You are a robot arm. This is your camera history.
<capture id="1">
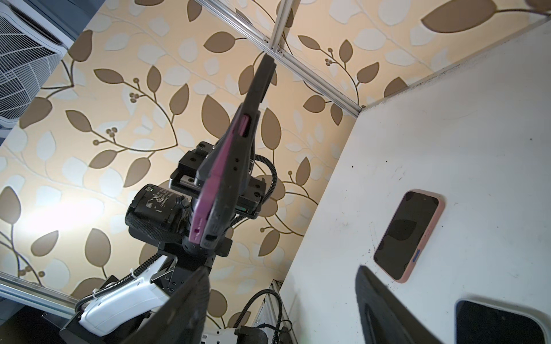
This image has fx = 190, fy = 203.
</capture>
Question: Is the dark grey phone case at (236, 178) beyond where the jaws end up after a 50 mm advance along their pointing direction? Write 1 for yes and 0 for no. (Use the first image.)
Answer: 0

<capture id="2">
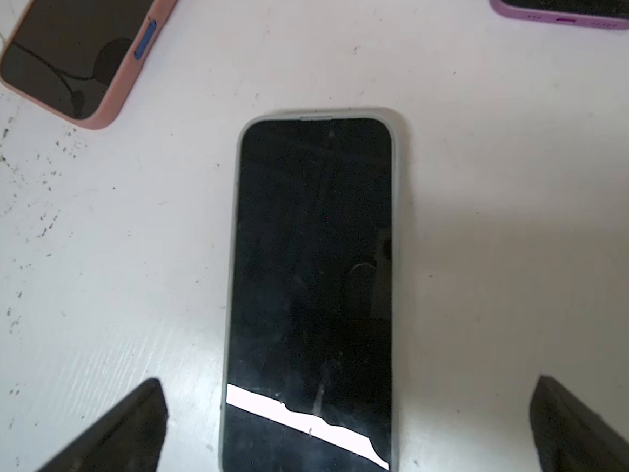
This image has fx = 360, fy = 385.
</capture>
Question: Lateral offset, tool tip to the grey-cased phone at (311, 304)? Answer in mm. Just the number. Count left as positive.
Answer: +14

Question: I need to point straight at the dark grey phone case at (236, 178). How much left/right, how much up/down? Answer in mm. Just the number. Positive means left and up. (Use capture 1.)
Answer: (+22, +39)

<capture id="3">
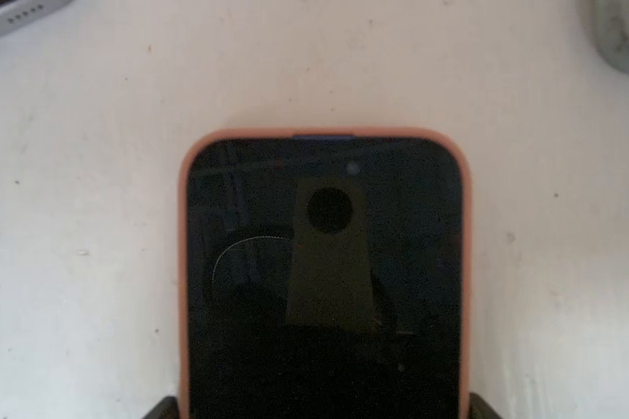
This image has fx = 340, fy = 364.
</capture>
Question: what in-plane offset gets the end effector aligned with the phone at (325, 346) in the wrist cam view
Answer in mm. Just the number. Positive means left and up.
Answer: (-2, +22)

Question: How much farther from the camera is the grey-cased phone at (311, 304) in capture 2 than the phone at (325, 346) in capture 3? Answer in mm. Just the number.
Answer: 68

